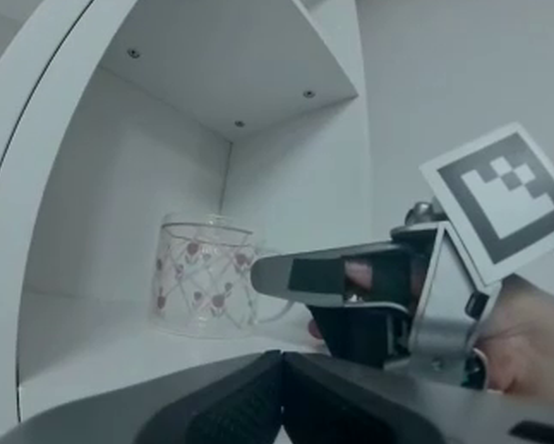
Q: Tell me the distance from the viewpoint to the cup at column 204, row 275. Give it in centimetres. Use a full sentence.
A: The cup at column 204, row 275 has a depth from the camera of 17.5cm.
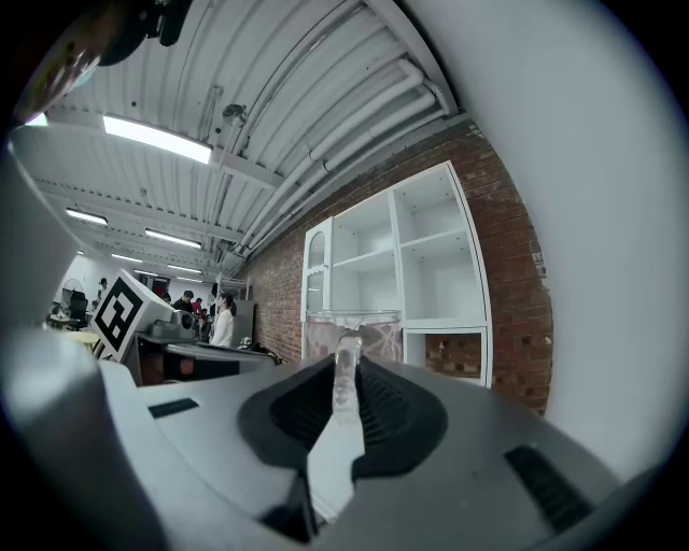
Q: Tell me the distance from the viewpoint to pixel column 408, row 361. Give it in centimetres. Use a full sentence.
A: Pixel column 408, row 361 has a depth from the camera of 55.6cm.
